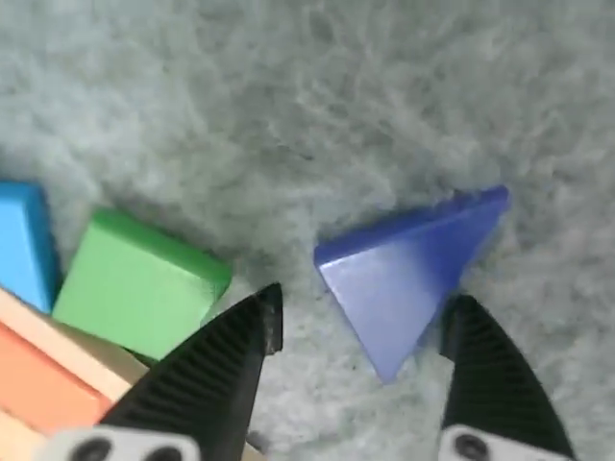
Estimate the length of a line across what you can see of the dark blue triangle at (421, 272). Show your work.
True size ≈ 4.2 cm
Edge pixels: (346, 316), (490, 234)
Size in pixels = √((490 - 346)² + (316 - 234)²) = 166 px
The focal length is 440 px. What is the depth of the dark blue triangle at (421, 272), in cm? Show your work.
Depth = focal length · true size / size in pixels = 440 · 4.2 / 166 = 11.1 cm
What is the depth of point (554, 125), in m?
0.094
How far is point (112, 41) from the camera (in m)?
0.089
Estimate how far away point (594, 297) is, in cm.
11.8
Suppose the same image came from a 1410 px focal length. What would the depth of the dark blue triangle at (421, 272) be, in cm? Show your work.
Depth = focal length · true size / size in pixels = 1410 · 4.2 / 166 = 35.7 cm
